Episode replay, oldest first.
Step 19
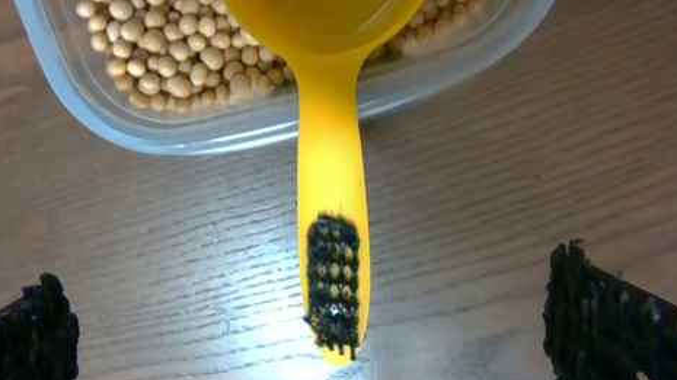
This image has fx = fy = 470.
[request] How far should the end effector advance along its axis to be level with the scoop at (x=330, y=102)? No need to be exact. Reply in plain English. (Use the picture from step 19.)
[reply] 6 centimeters more.
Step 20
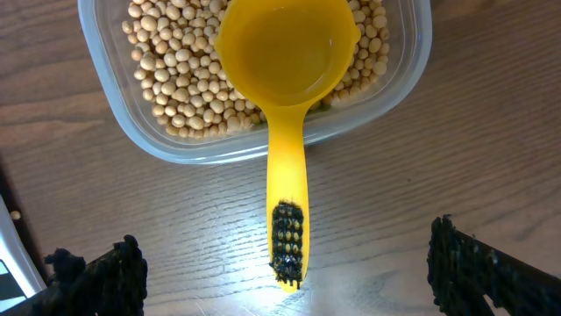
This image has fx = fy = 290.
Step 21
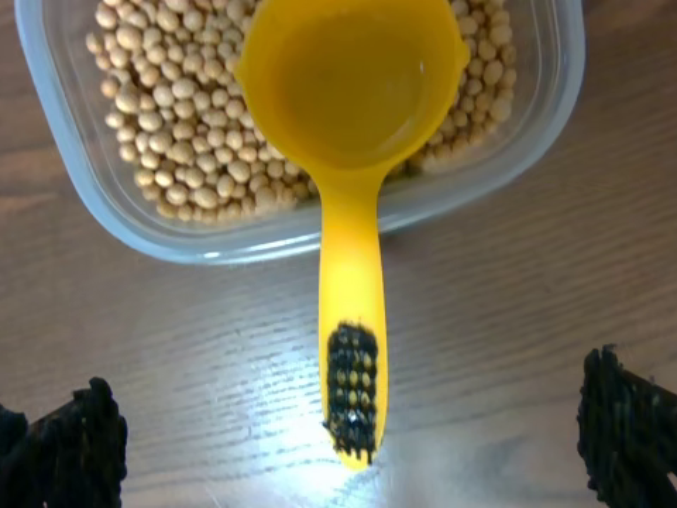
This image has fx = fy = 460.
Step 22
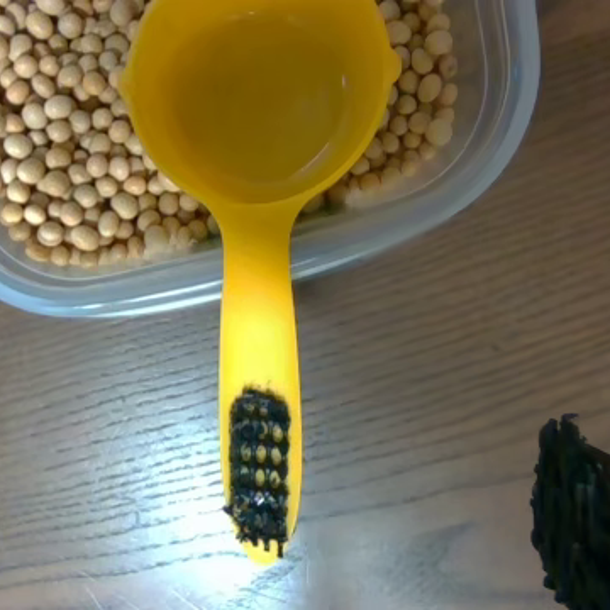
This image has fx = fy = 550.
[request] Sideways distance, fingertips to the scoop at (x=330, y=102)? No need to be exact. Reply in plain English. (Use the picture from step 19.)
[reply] 1 centimeter to the right or so.
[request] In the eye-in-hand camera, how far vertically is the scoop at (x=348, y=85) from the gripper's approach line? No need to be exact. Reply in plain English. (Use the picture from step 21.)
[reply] It's 6 centimeters up.
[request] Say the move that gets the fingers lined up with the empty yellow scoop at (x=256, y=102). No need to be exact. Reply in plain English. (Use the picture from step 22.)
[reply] 0 centimeters to the right and 6 centimeters up.
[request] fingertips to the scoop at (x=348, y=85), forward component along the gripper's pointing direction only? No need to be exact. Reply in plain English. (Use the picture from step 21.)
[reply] 8 centimeters along the approach axis.
